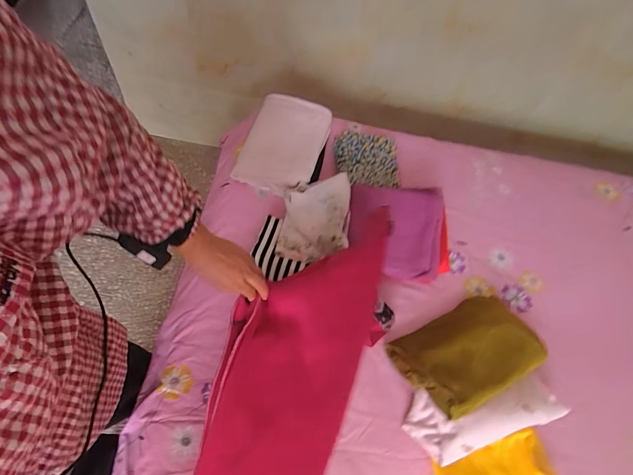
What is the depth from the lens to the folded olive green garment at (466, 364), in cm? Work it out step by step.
Edges: (415, 387), (519, 317)
Physical size parallel to the image plane ≈ 25.0 cm
Apparent size = √((519 - 415)² + (387 - 317)²) = 125 px
Focal length ≈ 350 px
Distance = focal length × physical size / apparent size = 350 × 25.0 / 125 = 70.0 cm
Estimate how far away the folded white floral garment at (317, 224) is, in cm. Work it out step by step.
Edges: (314, 182), (313, 262)
Physical size parallel to the image plane ≈ 17.8 cm
Apparent size = √((314 - 313)² + (262 - 182)²) = 80 px
Distance = focal length × physical size / apparent size = 350 × 17.8 / 80 = 77.9 cm
